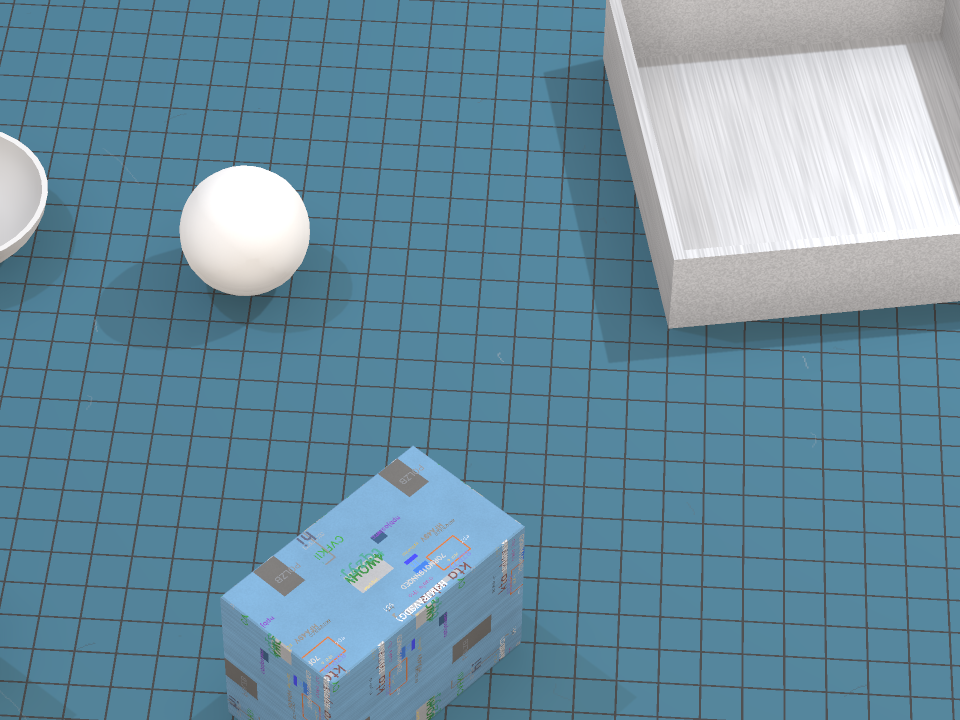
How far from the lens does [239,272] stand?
168.3 cm

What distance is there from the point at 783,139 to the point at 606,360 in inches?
7.44

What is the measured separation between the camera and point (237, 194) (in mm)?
1680

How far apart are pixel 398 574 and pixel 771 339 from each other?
306 millimetres

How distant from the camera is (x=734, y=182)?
178.0 cm

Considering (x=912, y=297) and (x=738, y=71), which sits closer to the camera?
(x=912, y=297)

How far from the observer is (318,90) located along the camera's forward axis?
1829 mm

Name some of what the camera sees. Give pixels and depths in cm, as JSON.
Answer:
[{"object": "box", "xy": [378, 604], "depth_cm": 147.7}]

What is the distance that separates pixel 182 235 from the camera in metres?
1.696

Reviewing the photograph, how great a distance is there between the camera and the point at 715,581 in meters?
1.600

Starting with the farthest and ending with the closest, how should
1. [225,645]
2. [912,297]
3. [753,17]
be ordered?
1. [753,17]
2. [912,297]
3. [225,645]

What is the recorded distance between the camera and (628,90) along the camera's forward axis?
5.804 ft

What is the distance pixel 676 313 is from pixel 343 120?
0.232 meters

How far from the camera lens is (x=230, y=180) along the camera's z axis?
5.534ft

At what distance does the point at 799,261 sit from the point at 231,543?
323 mm

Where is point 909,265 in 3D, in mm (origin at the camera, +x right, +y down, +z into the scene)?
(219, -48, 1702)

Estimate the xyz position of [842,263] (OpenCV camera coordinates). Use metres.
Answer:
(0.184, -0.049, 1.693)

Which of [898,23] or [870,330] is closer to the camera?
[870,330]
